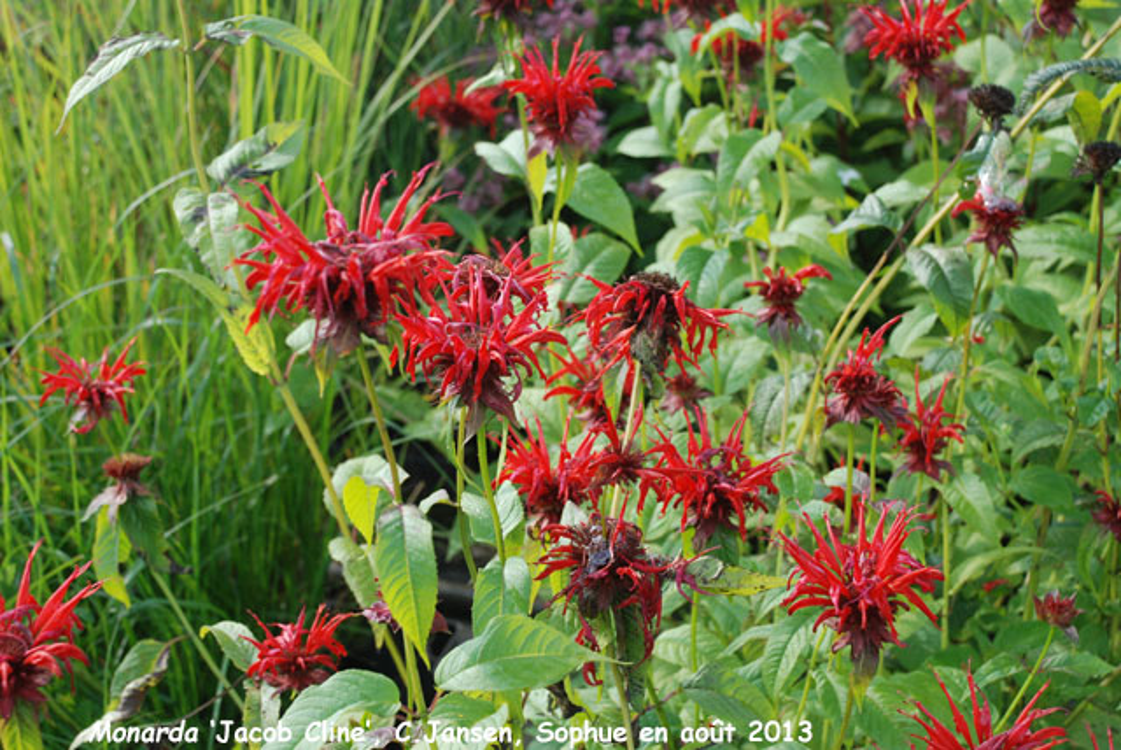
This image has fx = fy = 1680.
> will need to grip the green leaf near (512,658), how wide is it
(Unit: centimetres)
2.8 centimetres.
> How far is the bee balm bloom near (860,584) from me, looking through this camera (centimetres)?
69.3 centimetres.
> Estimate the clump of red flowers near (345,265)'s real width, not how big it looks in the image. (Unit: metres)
0.079 metres.
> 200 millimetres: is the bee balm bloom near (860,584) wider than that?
No.
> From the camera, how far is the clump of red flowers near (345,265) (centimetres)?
62.3 centimetres.
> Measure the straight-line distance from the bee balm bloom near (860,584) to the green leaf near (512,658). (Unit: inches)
6.0 inches.
